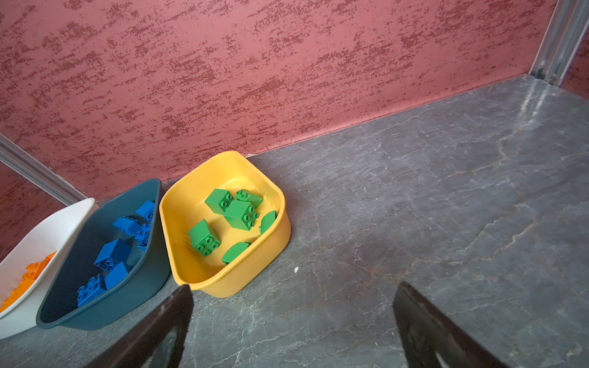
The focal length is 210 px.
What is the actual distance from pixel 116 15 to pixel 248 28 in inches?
8.82

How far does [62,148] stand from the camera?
1.754 feet

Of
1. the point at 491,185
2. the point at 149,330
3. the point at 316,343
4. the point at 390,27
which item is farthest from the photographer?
the point at 390,27

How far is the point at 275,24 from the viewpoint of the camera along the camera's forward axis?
1.178ft

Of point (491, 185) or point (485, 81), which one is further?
point (485, 81)

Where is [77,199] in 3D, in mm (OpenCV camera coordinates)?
(-650, 59, 630)

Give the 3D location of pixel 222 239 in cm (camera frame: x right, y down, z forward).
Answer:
(-11.4, 9.5, 34.7)

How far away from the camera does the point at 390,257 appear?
9.68 inches

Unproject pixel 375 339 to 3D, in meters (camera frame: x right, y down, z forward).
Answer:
(0.082, 0.146, 0.200)

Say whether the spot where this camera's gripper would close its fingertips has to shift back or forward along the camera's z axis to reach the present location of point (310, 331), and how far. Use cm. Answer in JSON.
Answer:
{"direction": "forward", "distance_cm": 12.7}

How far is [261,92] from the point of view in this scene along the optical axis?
0.435 metres

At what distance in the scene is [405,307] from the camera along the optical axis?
0.084m

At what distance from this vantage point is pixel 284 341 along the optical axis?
8.76 inches

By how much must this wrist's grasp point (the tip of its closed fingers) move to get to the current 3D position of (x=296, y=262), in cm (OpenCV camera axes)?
(0.8, 5.6, 18.6)

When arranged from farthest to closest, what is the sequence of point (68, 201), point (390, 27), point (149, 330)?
point (68, 201), point (390, 27), point (149, 330)

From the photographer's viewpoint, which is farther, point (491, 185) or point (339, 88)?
point (339, 88)

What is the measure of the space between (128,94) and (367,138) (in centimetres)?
50.7

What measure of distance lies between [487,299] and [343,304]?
0.435 ft

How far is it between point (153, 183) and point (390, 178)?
465mm

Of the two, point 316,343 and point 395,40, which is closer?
point 316,343

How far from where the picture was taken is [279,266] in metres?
0.284

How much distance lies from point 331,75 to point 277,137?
17.8 centimetres

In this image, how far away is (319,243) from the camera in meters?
0.288

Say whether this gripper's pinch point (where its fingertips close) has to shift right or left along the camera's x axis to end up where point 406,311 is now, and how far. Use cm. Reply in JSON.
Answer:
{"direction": "right", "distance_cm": 4.7}

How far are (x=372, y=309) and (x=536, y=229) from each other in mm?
189

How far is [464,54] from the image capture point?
1.285ft

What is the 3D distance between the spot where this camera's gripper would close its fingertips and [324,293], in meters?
0.171
